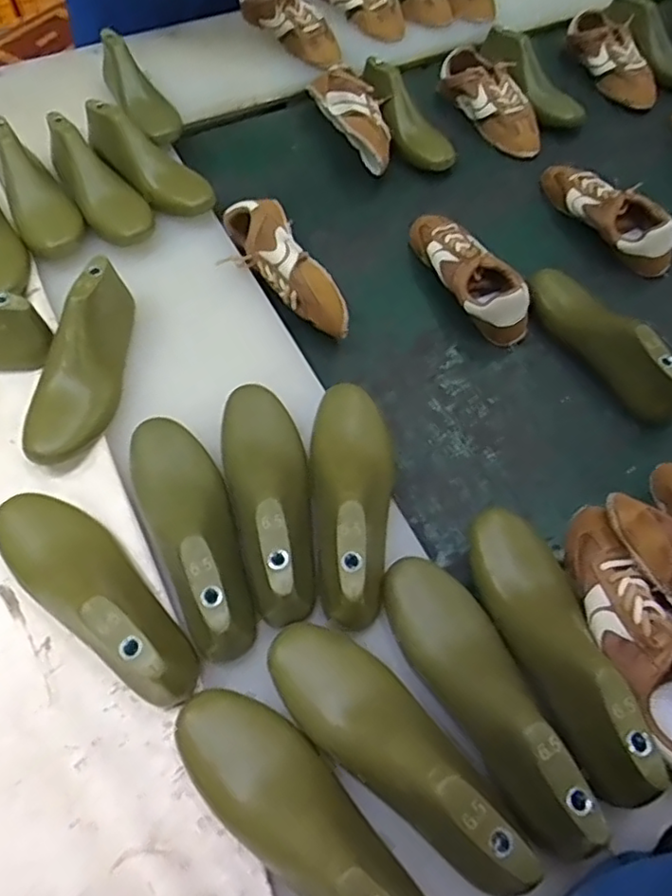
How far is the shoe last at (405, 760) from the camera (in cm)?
47.3
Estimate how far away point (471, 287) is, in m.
0.781
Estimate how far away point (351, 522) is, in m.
0.534
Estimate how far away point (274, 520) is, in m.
0.534
